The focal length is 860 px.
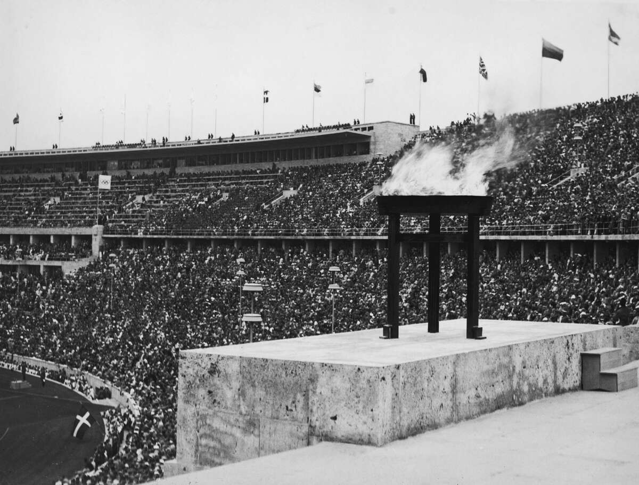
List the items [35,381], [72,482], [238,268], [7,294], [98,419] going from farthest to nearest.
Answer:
[7,294] → [238,268] → [35,381] → [98,419] → [72,482]

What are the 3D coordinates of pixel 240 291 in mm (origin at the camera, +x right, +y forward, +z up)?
(-3111, 34031, -1951)

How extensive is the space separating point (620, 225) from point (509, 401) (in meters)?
20.2

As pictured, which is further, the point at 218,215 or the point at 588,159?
the point at 218,215

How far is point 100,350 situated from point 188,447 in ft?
85.1

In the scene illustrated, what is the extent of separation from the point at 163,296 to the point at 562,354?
101 feet

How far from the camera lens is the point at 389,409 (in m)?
10.6

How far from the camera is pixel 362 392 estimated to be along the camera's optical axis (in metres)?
10.6

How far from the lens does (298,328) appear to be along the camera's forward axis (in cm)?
3147

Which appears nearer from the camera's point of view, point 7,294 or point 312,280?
point 312,280

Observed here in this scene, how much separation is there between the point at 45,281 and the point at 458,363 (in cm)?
5014

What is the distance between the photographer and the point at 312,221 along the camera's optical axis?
50594 mm

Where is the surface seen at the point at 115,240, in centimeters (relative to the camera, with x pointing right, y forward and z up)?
(-1492, 6294, 14)

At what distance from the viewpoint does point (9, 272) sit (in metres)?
64.6

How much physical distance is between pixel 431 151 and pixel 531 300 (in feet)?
43.1

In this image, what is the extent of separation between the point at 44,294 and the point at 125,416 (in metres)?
32.7

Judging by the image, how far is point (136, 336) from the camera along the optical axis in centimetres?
3641

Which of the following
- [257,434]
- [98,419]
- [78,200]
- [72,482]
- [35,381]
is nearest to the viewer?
[257,434]

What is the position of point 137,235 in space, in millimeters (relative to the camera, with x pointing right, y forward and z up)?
(-12975, 61125, 511)

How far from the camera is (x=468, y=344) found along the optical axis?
13977 mm

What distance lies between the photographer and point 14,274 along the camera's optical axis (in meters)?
64.4

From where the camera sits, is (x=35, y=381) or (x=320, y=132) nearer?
(x=35, y=381)

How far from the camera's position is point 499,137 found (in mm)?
19328
